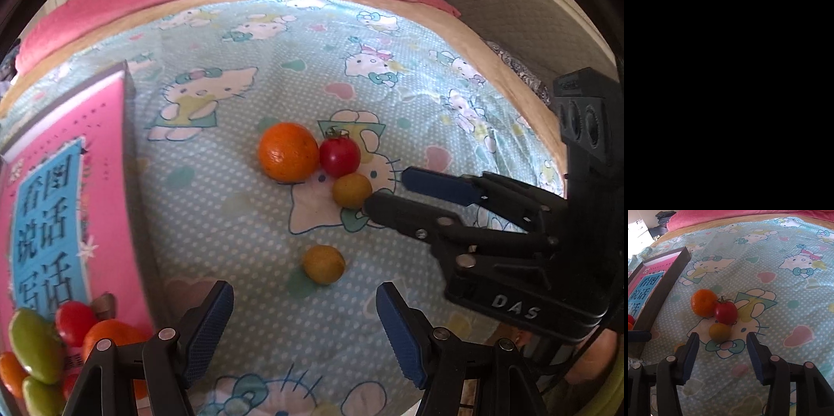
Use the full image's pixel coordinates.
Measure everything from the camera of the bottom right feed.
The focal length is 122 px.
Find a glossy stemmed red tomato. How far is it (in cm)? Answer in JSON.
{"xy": [726, 313], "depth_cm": 15.0}
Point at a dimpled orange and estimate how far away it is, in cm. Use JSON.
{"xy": [704, 305], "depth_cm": 16.2}
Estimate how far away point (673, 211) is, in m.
1.604
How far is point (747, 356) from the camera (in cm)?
12.4
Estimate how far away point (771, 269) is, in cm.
20.1
